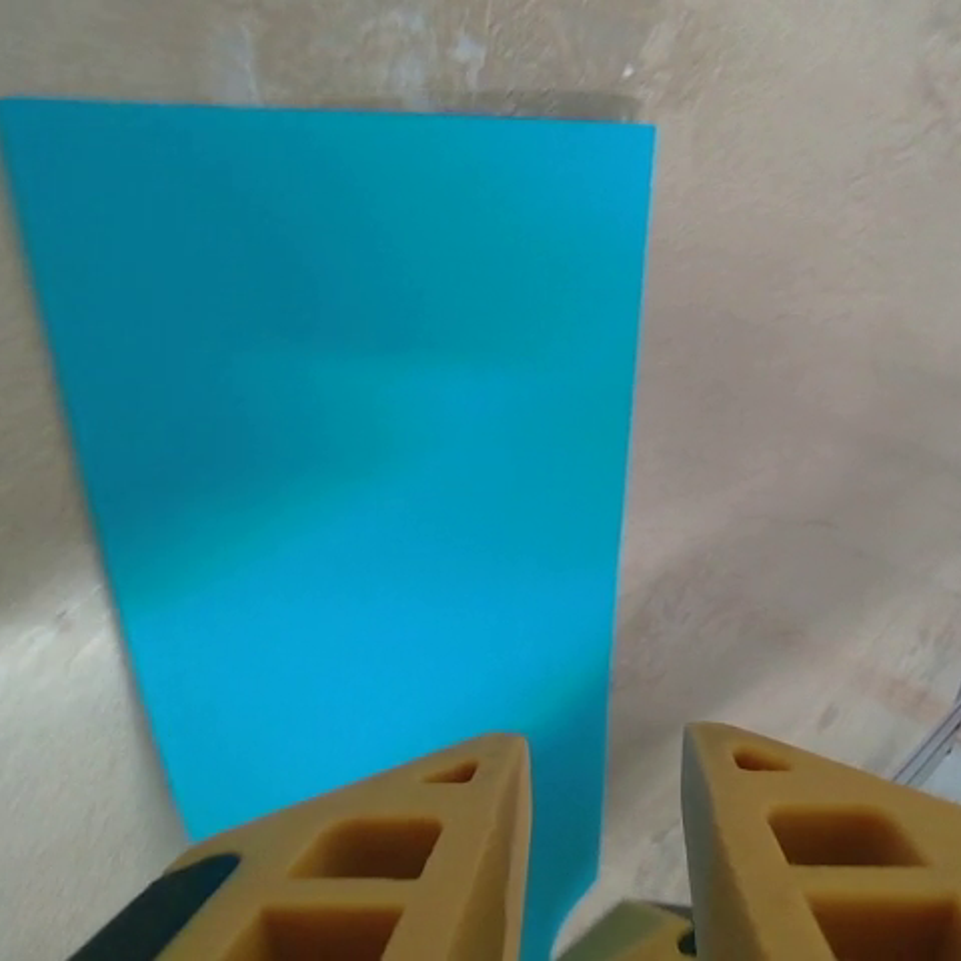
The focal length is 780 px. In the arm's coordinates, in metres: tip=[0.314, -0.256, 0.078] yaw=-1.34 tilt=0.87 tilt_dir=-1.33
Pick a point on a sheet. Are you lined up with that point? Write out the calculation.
Sheet: at (363, 441)
Going straight down, the gripper lands at: (338, 591)
Gap right in the picture ≈ 0.008 m
Gap up in the picture ≈ 0.025 m
Picture right, in the arm's axes = (cos(yaw), sin(yaw)) = (cos(-1.34), sin(-1.34)) = (0.229, -0.973)
Picture up, in the arm's axes = (-sin(yaw), cos(yaw)) = (0.973, 0.229)
Move = gap right × picture right + gap up × picture up = 0.008 × (0.229, -0.973) + 0.025 × (0.973, 0.229) = (0.026, -0.002) m
Goal = tip + move = (0.314, -0.256) + (0.026, -0.002) = (0.340, -0.258) m
Length of the move = √(0.026² + (-0.002)²) = 0.026 m
Lined up (within 0.02 m)? 0.026 ≥ 0.02, so no
